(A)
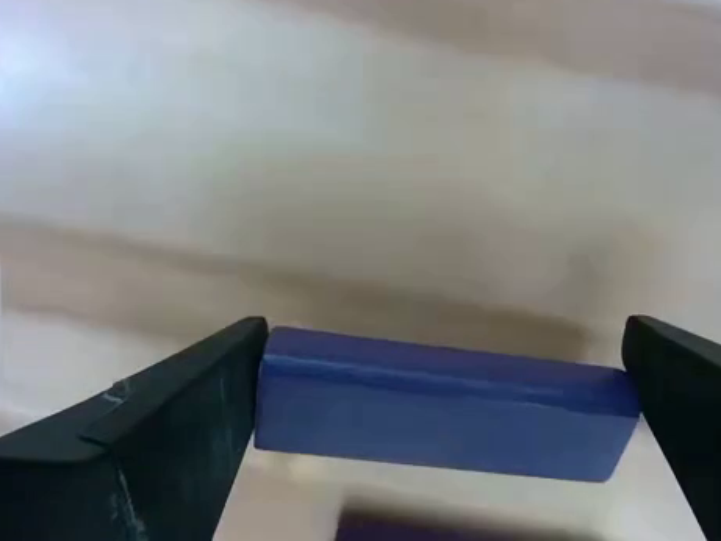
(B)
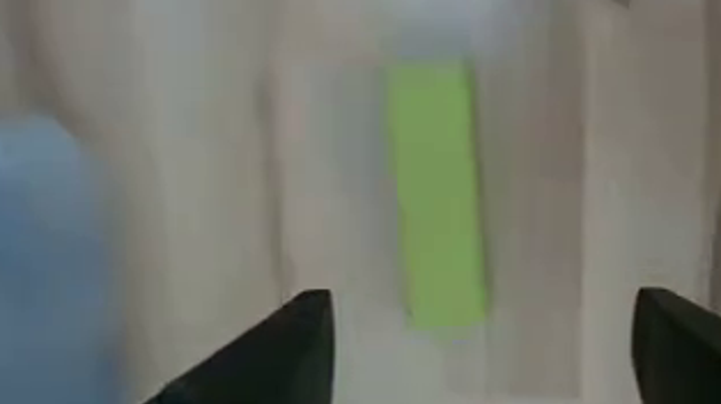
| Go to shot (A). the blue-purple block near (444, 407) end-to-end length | 7 cm |
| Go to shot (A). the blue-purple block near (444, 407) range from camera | 10 cm |
